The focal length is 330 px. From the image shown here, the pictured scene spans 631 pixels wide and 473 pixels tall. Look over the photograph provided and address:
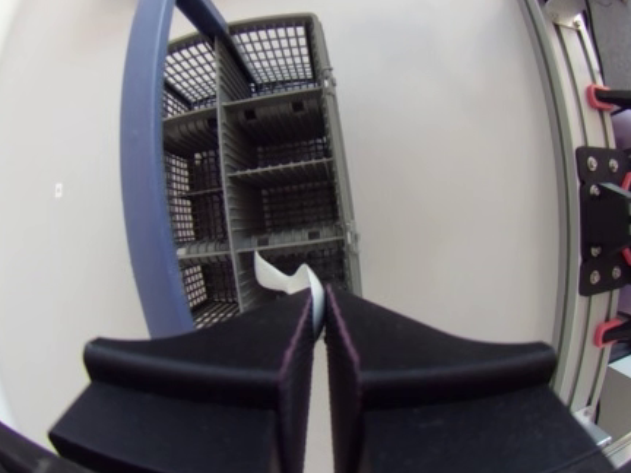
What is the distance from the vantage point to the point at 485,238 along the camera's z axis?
30.8 centimetres

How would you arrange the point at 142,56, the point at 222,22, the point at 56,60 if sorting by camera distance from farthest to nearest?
1. the point at 56,60
2. the point at 222,22
3. the point at 142,56

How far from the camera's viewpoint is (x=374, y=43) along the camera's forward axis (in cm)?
30.6

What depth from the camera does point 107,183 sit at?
0.332m

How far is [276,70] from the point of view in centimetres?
28.1

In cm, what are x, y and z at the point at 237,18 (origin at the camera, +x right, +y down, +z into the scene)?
(-9.2, -24.9, 31.4)

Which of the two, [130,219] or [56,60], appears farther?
[56,60]

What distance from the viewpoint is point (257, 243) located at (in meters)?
0.214

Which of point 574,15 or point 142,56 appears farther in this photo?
point 574,15

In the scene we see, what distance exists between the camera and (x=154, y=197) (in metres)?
0.105

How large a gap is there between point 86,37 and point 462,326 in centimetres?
61.4

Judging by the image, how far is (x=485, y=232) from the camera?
12.13 inches

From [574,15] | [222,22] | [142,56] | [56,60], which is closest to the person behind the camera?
[142,56]

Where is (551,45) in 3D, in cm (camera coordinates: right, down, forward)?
(26.7, -20.6, 25.5)

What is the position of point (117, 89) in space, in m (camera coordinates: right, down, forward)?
(-0.247, -0.175, 0.327)

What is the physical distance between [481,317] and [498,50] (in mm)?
303

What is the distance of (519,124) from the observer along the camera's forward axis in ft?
0.984

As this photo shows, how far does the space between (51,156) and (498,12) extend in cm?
61.7

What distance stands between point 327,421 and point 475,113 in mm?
368

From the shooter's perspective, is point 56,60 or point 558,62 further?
point 56,60

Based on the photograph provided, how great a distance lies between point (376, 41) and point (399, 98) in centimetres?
7.1

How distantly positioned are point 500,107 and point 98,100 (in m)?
0.482

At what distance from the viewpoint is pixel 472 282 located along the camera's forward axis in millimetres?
311
